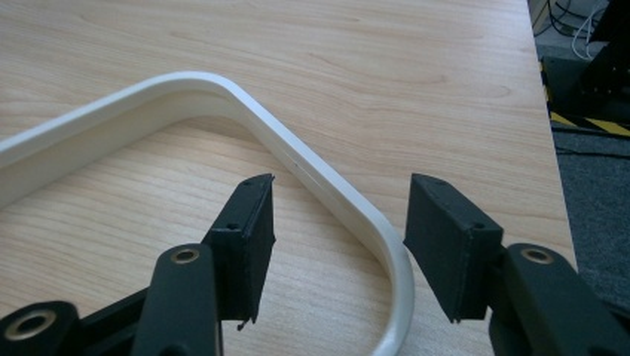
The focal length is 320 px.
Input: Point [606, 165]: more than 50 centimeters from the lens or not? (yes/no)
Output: Yes
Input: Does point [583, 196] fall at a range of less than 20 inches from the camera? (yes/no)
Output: No
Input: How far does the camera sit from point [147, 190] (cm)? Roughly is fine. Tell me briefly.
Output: Along the camera's viewing axis, point [147, 190] is 17 centimeters out.
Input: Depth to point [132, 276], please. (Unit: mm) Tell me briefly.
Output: Along the camera's viewing axis, point [132, 276] is 143 millimeters out.
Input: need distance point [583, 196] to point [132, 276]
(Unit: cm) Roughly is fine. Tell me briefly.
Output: distance from point [583, 196] to point [132, 276] is roughly 112 centimeters
